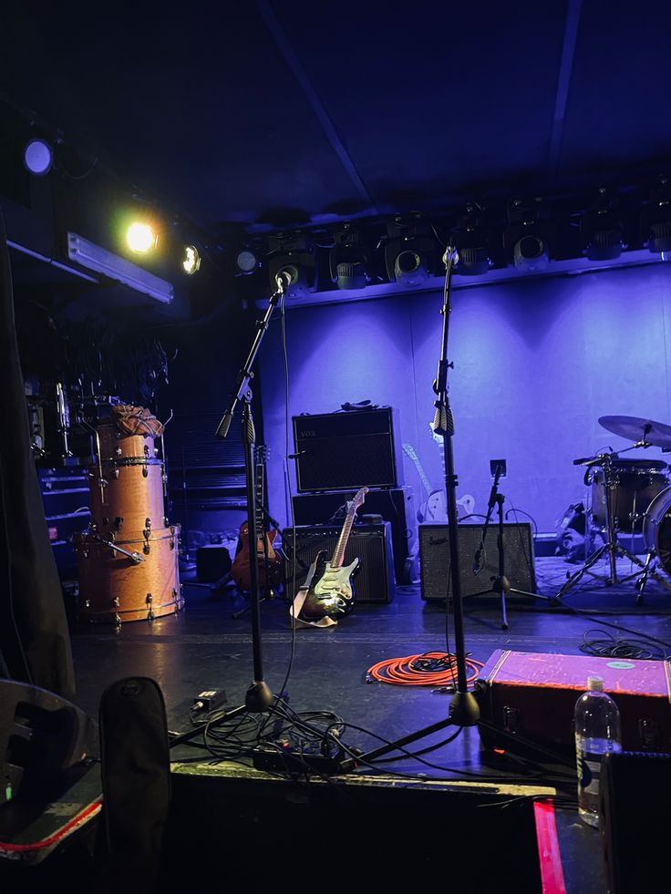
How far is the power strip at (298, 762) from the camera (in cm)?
182.3
